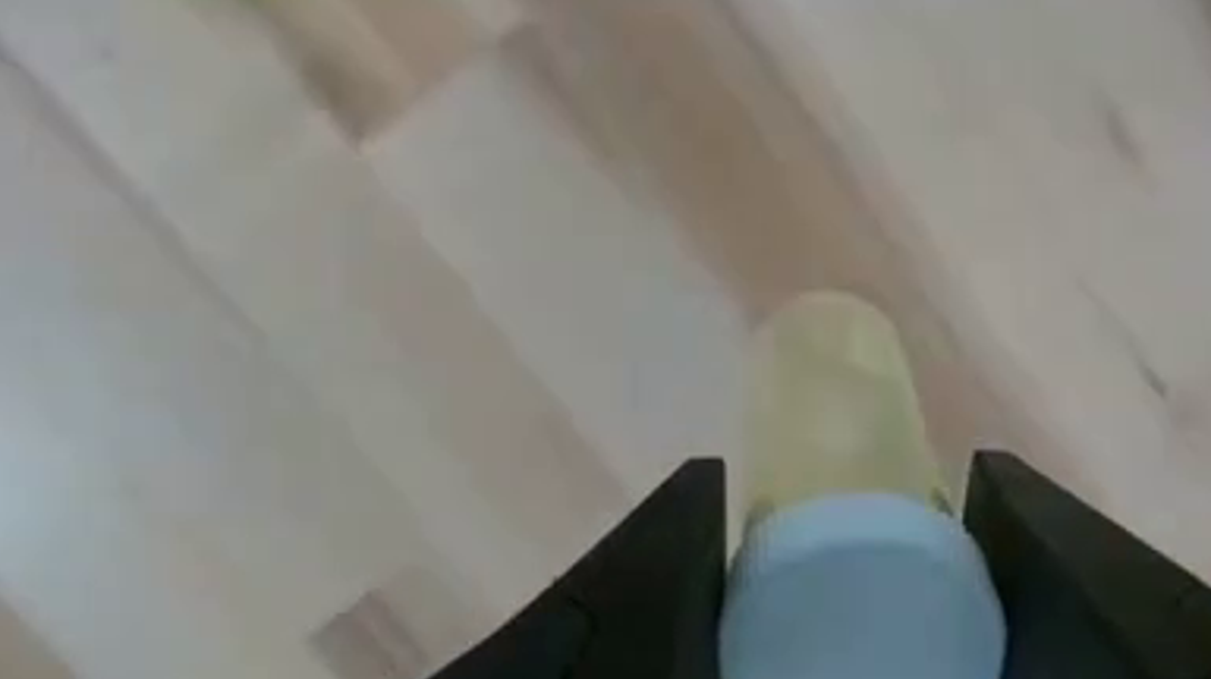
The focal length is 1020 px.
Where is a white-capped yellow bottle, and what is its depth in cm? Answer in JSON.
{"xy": [860, 642], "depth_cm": 8.8}
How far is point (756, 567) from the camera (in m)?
0.089
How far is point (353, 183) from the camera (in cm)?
21.3
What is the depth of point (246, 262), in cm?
21.7
